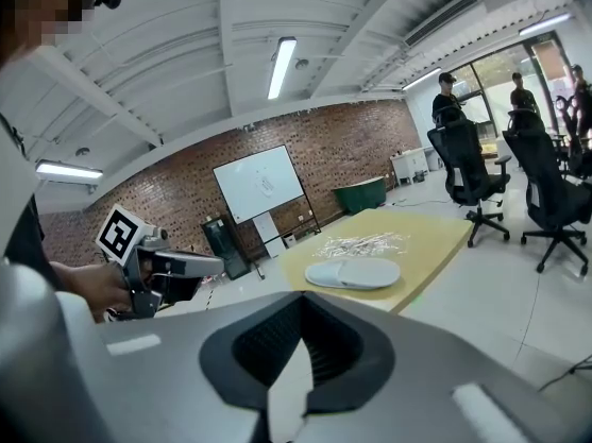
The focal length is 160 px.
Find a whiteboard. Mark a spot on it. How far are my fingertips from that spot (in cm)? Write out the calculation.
Where the fingertips would meet: pixel (295, 288), depth ≈ 10.7 cm
Whiteboard: pixel (256, 183), depth ≈ 235.2 cm
Forward = object depth - fingertip depth = 235.2 - 10.7 = 224.5 cm
Right of the fingertips ≈ -73.3 cm
Down from the fingertips ≈ -50.6 cm
Straight-line distance = sqrt(forward^2 + right^2 + down^2) = sqrt(224.5^2 + (-73.3)^2 + (-50.6)^2) = 241.5 cm
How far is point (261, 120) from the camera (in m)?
2.86
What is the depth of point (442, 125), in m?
0.95
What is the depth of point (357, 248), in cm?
59.4
